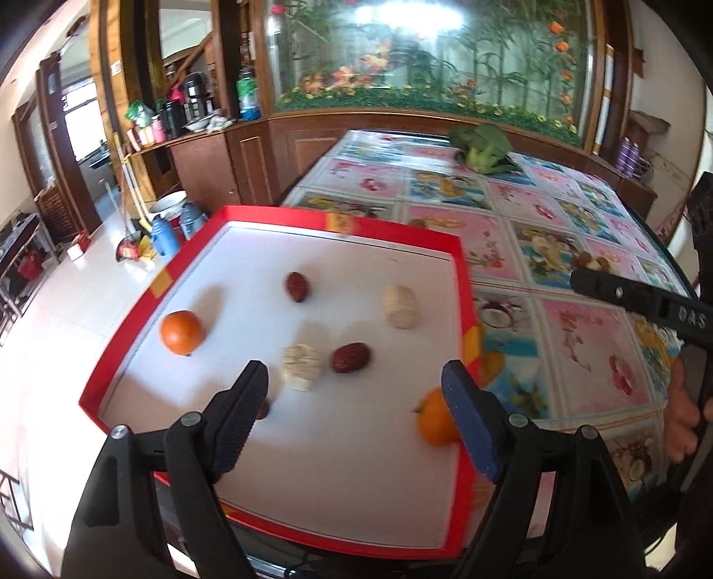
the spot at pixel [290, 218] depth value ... 28.2 centimeters
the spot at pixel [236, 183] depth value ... 132.3 centimeters
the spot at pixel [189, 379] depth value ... 16.5 centimeters
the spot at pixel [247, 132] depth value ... 116.6 centimeters
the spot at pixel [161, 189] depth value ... 152.7 centimeters
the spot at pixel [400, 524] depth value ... 10.9 centimeters
